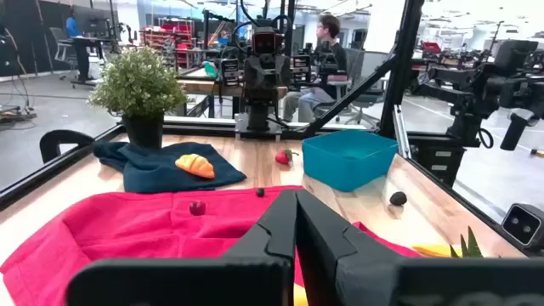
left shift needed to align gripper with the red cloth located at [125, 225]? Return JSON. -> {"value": true}
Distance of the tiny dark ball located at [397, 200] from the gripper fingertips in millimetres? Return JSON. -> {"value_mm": 414}
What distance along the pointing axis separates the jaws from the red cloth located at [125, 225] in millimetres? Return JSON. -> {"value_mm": 218}
